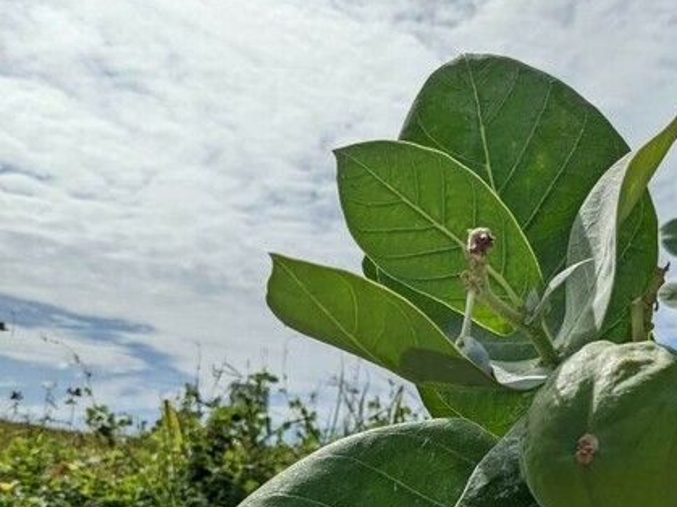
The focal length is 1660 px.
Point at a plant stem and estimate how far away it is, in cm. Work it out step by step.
Pixel: (522, 325)
Edge pixels: (480, 284), (558, 360)
Span in pixels = √((558 − 480)² + (360 − 284)²) = 109 px
Physical span ≈ 4.7 cm
Depth = focal length × physical span / span in pixels = 1660 × 4.7 / 109 = 71.6 cm
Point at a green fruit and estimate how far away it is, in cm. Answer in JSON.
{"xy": [624, 439], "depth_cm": 63.4}
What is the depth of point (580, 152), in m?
0.788
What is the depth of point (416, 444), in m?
0.757
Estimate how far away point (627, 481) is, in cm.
63.8
